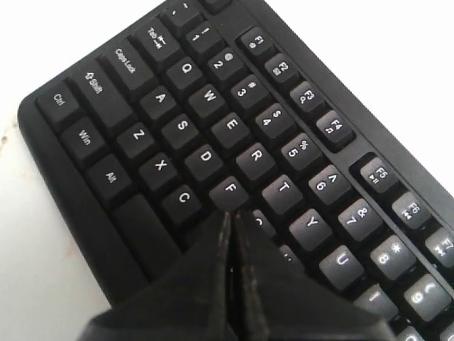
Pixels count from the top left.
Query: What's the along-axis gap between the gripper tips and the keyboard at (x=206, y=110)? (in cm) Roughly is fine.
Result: Approximately 6 cm.
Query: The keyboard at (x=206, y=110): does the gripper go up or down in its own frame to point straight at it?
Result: Up.
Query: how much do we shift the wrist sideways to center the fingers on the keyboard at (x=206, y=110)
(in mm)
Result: 11 mm left.
